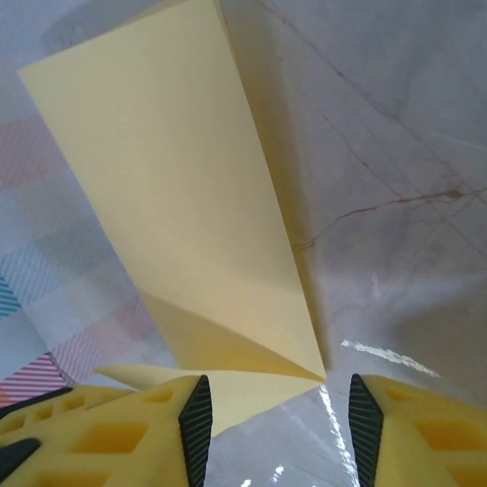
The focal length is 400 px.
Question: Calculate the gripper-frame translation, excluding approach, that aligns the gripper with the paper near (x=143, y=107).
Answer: 3.7 centimeters left and 5.8 centimeters up

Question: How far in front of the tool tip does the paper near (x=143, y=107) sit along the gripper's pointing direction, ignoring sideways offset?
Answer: about 4.7 centimeters

